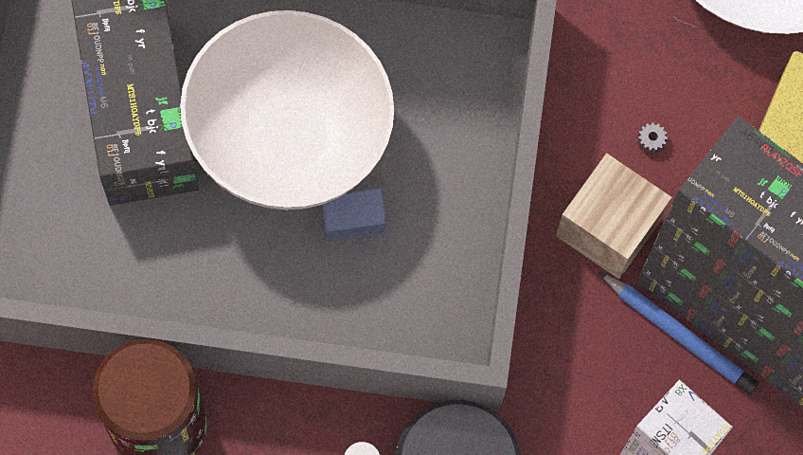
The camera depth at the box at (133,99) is 162 cm.
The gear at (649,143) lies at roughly 168 cm from the camera.
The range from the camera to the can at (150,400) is 151 cm.
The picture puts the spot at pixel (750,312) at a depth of 155 cm.
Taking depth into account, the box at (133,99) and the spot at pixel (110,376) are 21 cm apart.
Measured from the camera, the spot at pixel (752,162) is 146 cm away.
